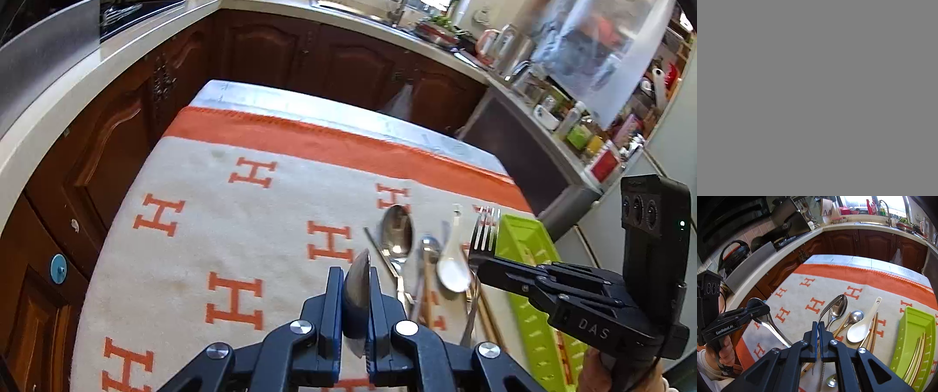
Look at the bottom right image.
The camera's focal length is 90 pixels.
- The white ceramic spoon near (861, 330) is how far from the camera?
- 17.5 centimeters
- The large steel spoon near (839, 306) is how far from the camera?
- 21.8 centimeters
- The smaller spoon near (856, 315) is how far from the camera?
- 20.3 centimeters
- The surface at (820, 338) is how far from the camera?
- 8.8 centimeters
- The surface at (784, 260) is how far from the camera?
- 50.4 centimeters
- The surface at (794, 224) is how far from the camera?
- 68.1 centimeters
